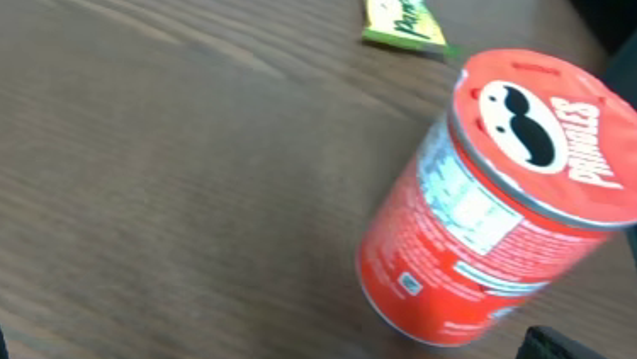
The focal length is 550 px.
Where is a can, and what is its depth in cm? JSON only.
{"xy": [537, 172], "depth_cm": 16.1}
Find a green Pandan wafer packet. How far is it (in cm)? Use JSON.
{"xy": [401, 26], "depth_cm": 32.8}
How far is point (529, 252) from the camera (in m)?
0.168
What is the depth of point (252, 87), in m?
0.301
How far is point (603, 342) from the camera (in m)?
0.242
